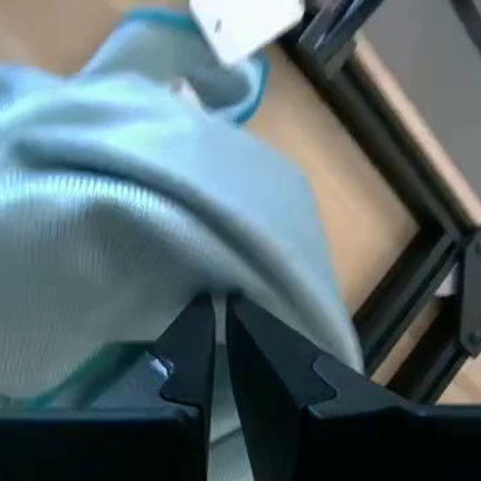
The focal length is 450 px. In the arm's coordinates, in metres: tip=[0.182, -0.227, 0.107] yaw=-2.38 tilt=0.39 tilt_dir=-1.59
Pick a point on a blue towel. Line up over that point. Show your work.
Blue towel: at (163, 233)
Going straight down, the gripper lands at: (140, 264)
Error right in the image ≈ -0.017 m (as if seen from straight overhead; perspective puts the point's pixel right of the landing spot)
Error up in the image ≈ 0.022 m
Image right, in the arm's axes = (cos(yaw), sin(yaw)) = (cos(-2.38), sin(-2.38)) = (-0.724, -0.690)
Image up, in the arm's axes = (-sin(yaw), cos(yaw)) = (0.690, -0.724)
Move = error right × image right + error up × image up = -0.017 × (-0.724, -0.690) + 0.022 × (0.690, -0.724) = (0.027, -0.004) m
Target = tip + move = (0.182, -0.227) + (0.027, -0.004) = (0.209, -0.231) m
Length of the move = √(0.027² + (-0.004)²) = 0.027 m
Lined up before moving (within 0.02 m)? 0.027 ≥ 0.02, so no
